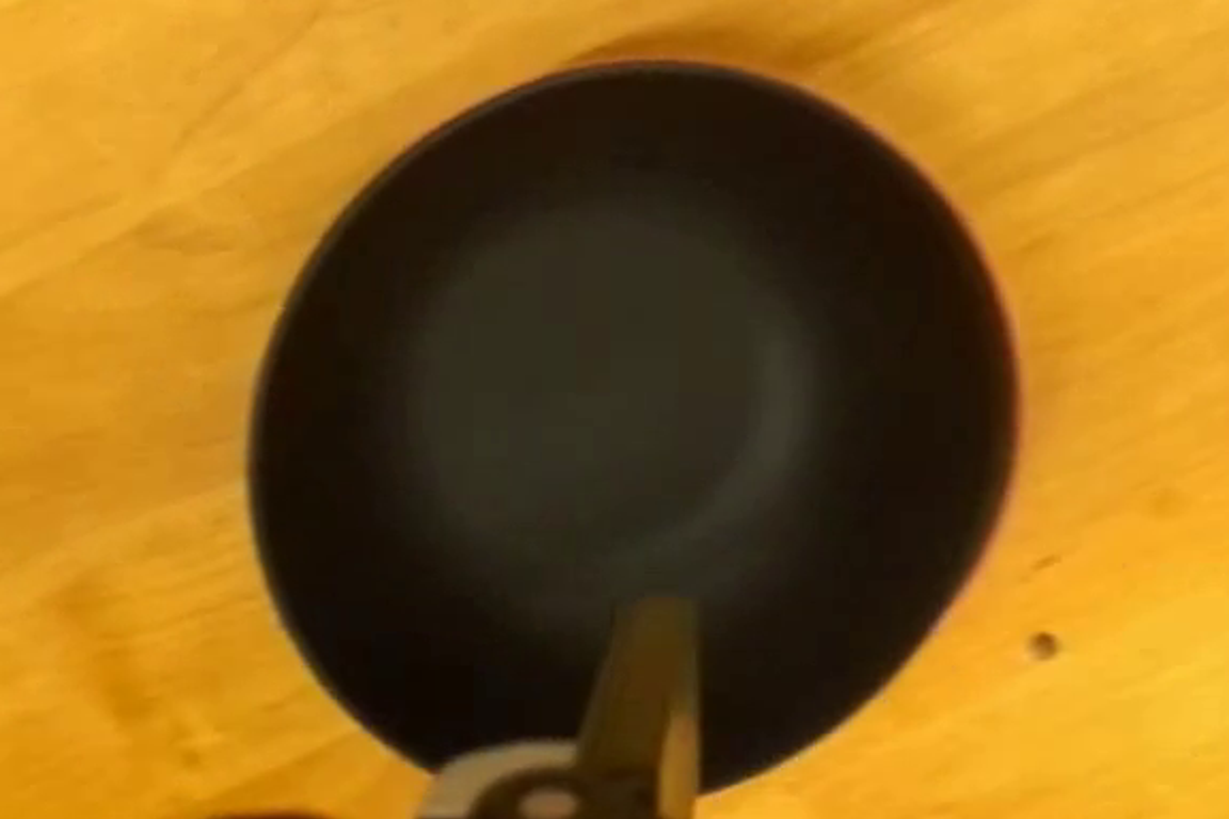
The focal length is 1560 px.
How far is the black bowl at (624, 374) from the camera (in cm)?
37.5
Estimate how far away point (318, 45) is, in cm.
39.0
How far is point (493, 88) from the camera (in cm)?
39.6
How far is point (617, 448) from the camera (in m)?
0.42
